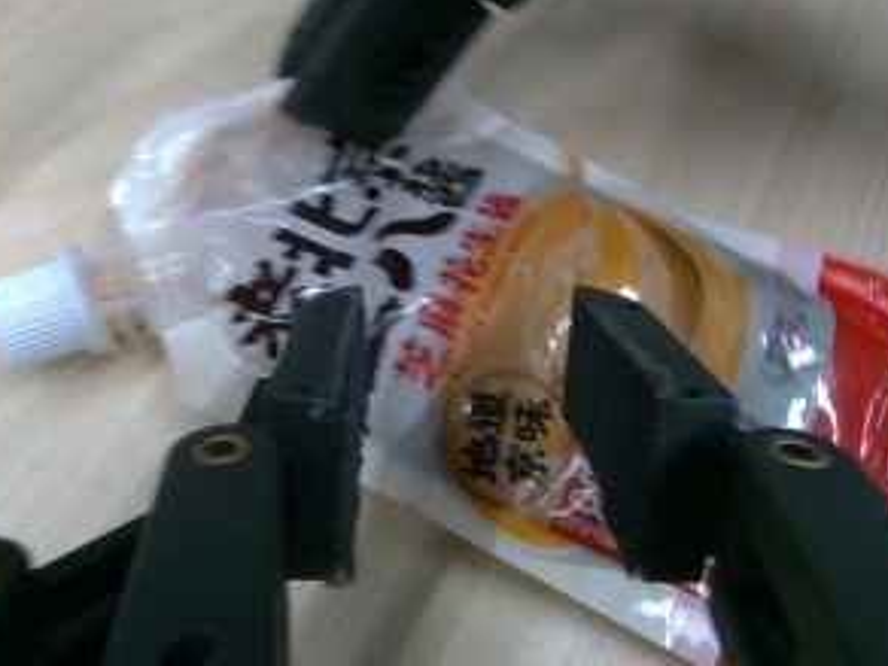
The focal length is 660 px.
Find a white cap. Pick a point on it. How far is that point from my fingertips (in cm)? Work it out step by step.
Where the fingertips would meet: pixel (467, 345), depth ≈ 11.4 cm
White cap: pixel (41, 314), depth ≈ 12.3 cm
Ahead = object depth − fingertip depth = 12.3 − 11.4 = 0.9 cm
Right of the fingertips ≈ -7.9 cm
Down from the fingertips ≈ -0.5 cm
Total distance = √(ahead² + right² + down²) = √(0.9² + (-7.9)² + (-0.5)²) = 8.0 cm
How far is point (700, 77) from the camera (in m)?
0.180
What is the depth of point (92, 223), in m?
0.146
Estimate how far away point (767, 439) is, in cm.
6.9
